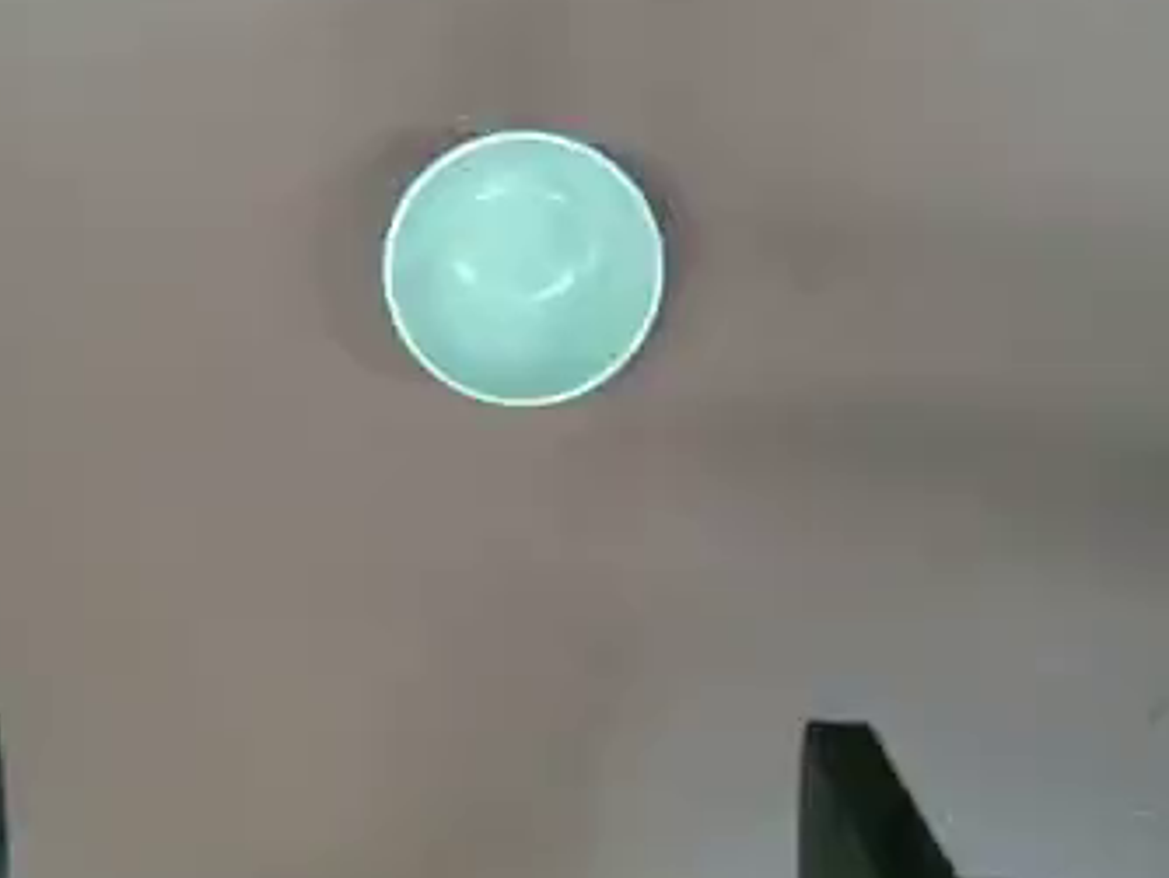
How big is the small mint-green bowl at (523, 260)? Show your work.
Physical size ~ 12.5 cm
Edge pixels: (383, 269), (666, 269)
Apparent size = 666 - 383 = 283 px
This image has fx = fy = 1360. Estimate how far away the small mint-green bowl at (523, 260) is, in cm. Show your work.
Distance from the camera = focal length * physical size / apparent size = 1360 * 12.5 / 283 = 60.1 cm
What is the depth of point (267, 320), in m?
0.646
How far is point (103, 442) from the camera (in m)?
0.657
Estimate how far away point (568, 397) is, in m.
0.604
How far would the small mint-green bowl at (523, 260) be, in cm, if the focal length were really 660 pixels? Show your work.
Distance from the camera = focal length * physical size / apparent size = 660 * 12.5 / 283 = 29.2 cm
